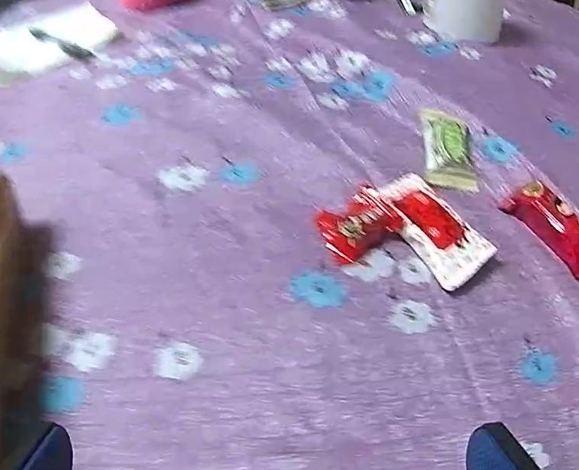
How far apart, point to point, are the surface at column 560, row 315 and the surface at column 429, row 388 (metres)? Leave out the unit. 0.085
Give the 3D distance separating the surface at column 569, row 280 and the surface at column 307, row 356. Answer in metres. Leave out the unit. 0.149
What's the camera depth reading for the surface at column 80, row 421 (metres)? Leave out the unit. 0.164
